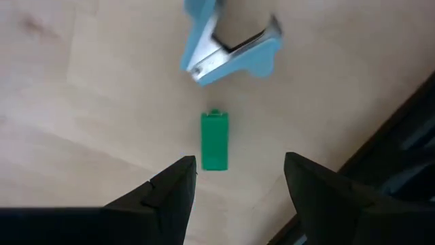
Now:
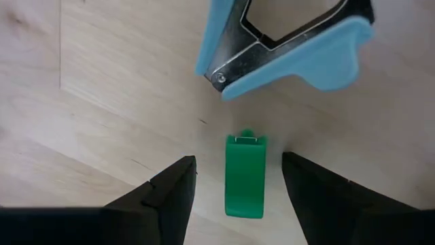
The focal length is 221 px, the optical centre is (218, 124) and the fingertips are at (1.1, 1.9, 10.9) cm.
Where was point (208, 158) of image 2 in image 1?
[186, 128]
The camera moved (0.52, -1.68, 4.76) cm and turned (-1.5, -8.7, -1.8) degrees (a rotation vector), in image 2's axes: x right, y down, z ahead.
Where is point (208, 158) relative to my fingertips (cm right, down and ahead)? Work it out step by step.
Same point in image 1: (186, 128)
Lens distortion: small
Without the rotation = (186, 128) rotated by (1.5, 8.7, 1.8) degrees = (220, 122)
Parallax in y = 122 - 158 = -36 px
Pixels from centre = 122 - 124 = -2 px
Depth = (focal length * move down - pixels from centre * move ahead) / parallax = (221 * (-1.68) - (-2) * 4.76) / (-36) = (-371.28 - (-9.52)) / (-36) = -361.76 / (-36) = 10.0 cm
Right of the camera = (x - centre x) * depth / focal length = (208 - 218) * 10.0 / 221 = -0.5 cm
Down from the camera = (y - centre y) * depth / focal length = (158 - 124) * 10.0 / 221 = 1.5 cm
Offset = (right, down, depth) - fingertips = (-0.5, 1.5, 10.0) - (1.1, 1.9, 10.9) = (-1.6, -0.4, -0.9) cm
Between the fingers? yes
